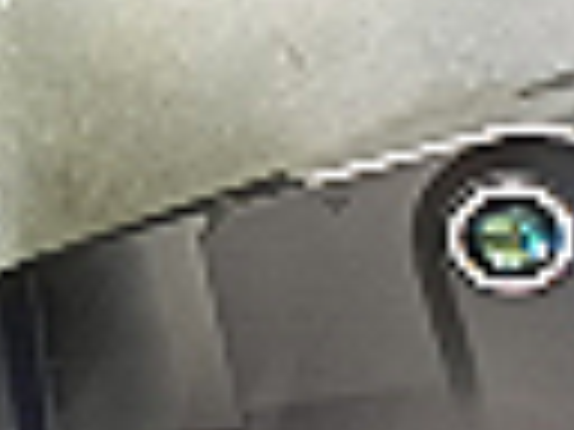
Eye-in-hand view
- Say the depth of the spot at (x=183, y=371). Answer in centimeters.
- Maybe 55.1 centimeters.
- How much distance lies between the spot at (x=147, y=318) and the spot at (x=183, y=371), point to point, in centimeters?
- About 5.0 centimeters.
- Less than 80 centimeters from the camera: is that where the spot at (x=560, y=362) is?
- yes
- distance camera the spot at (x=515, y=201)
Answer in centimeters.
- Roughly 41.4 centimeters from the viewpoint.
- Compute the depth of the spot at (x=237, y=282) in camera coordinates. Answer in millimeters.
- It's 493 millimeters away.
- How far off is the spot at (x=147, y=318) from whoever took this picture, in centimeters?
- I'd say 57.3 centimeters.
